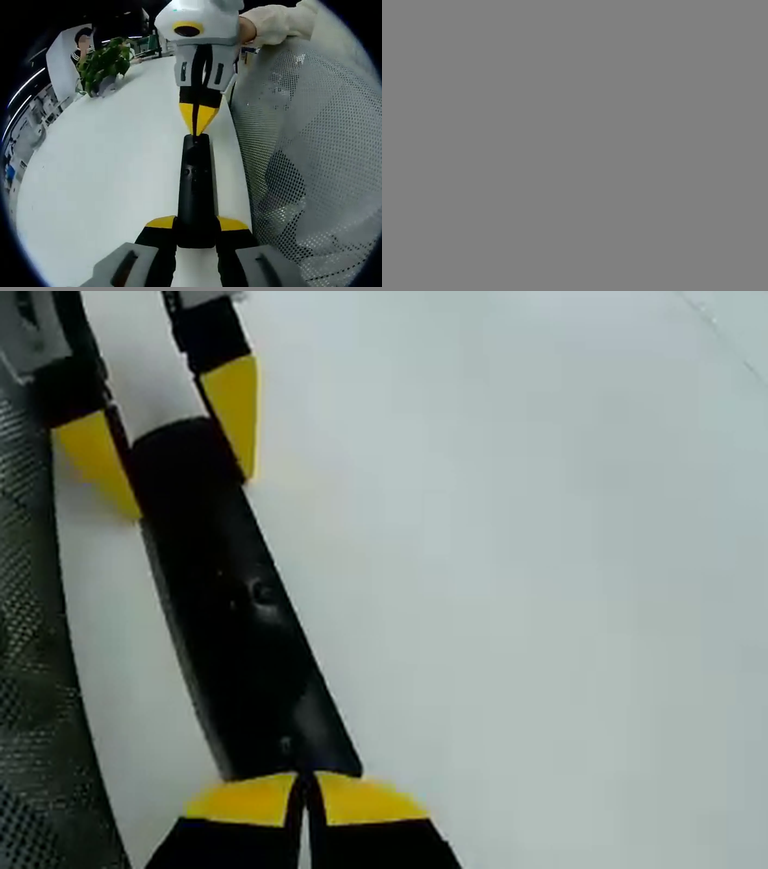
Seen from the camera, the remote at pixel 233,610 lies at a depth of 14 cm.
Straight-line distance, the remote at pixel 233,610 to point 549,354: 22 cm.
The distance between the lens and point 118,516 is 16 cm.
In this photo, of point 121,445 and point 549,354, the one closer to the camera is point 121,445.
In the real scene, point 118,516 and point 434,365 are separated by 17 cm, point to point.
